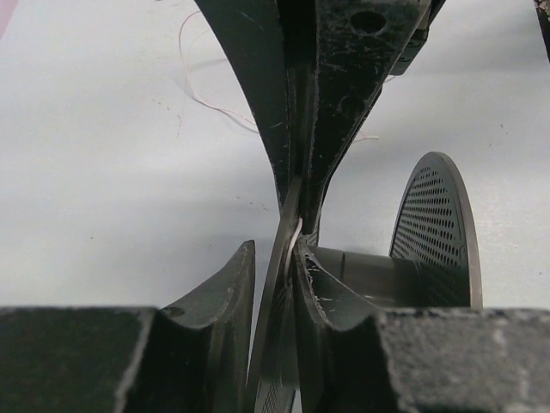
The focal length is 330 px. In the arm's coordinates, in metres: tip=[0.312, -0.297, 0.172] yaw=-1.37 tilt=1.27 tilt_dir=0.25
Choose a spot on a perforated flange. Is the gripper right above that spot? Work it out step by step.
Perforated flange: pixel (434, 234)
Spot straight below the gripper: (304, 289)
Offset right in the picture ≈ 0.074 m
Offset up in the picture ≈ 0.004 m
Picture right, in the arm's axes = (cos(yaw), sin(yaw)) = (cos(-1.37), sin(-1.37)) = (0.199, -0.980)
Picture up, in the arm's axes = (-sin(yaw), cos(yaw)) = (0.980, 0.199)
Move = offset right × picture right + offset up × picture up = 0.074 × (0.199, -0.980) + 0.004 × (0.980, 0.199) = (0.019, -0.072) m
Target = tip + move = (0.312, -0.297) + (0.019, -0.072) = (0.331, -0.369) m
Length of the move = √(0.019² + (-0.072)²) = 0.074 m
Lined up (within 0.02 m)? 0.074 ≥ 0.02, so no
